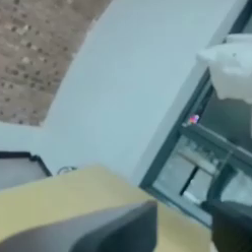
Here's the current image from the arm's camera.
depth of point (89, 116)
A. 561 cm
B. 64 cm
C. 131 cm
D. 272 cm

C.

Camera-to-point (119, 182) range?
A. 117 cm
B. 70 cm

B.

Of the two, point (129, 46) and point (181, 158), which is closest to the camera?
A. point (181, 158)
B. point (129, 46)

B.

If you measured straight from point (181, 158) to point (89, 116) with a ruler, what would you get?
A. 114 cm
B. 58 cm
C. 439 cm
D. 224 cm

A.

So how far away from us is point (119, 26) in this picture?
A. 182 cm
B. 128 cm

B.

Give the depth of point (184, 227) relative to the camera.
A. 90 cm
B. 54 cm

B.

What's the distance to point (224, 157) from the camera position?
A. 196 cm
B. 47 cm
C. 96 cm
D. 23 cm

C.

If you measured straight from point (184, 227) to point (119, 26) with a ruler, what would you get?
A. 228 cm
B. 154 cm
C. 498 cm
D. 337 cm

B.

